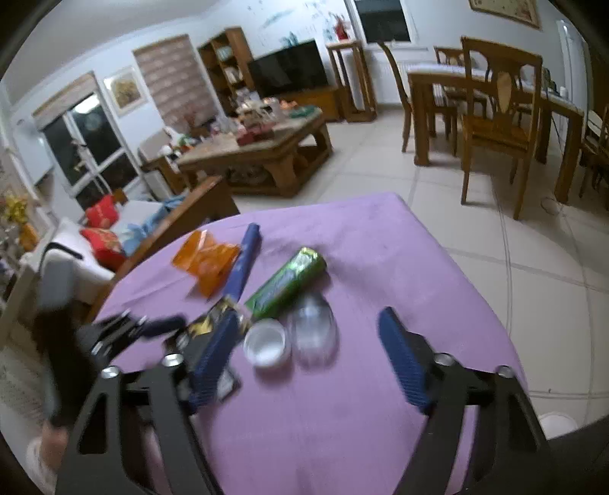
**Question:** Verify: the point at (x=137, y=346) has smaller depth from the camera than the white cap located at (x=267, y=343). Write 1 for yes and 0 for no.
**Answer:** 0

**Question:** Could you estimate how far the point at (x=396, y=164) is from the camera? In cm, please. Leave out the unit.
**Answer:** 176

**Question:** From the camera's point of view, is the point at (x=300, y=425) or the point at (x=185, y=134) farther away?
**Answer:** point at (x=185, y=134)

**Question:** how far away is the point at (x=327, y=153) from the camera in this shot
In cm, please. Leave out the unit.
**Answer:** 210

**Question:** Which one is more distant from the lens: the point at (x=343, y=64) or the point at (x=112, y=222)?
**Answer:** point at (x=343, y=64)

